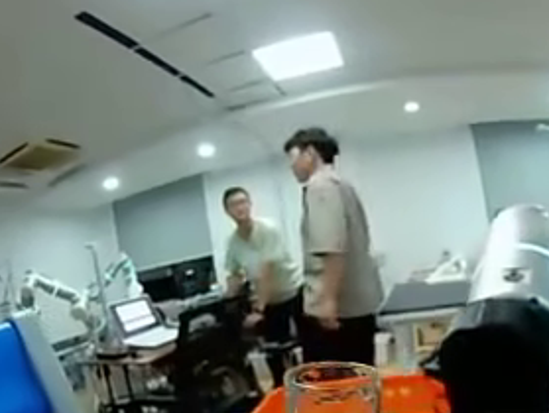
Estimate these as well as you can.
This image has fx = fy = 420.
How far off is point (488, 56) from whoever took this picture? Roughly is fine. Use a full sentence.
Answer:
Measured from the camera, point (488, 56) is 323 cm away.
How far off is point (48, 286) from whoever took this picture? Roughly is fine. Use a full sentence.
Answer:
Measured from the camera, point (48, 286) is 244 cm away.
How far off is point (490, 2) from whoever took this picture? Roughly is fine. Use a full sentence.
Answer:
Measured from the camera, point (490, 2) is 240 cm away.
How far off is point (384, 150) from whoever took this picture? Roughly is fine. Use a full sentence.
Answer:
Measured from the camera, point (384, 150) is 519 cm away.
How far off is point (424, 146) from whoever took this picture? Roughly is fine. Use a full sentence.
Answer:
Measured from the camera, point (424, 146) is 509 cm away.
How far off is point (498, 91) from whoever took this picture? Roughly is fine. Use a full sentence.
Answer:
Measured from the camera, point (498, 91) is 387 cm away.
